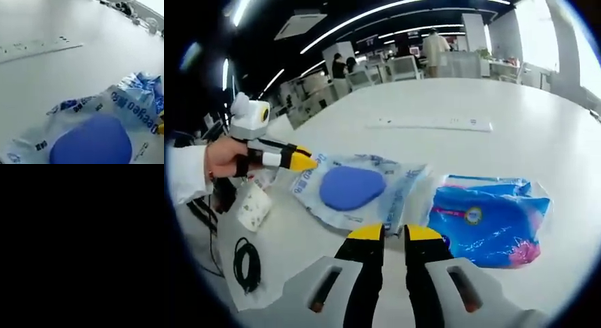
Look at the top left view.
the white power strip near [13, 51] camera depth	27 cm
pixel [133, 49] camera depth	58 cm
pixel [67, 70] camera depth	29 cm
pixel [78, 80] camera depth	28 cm
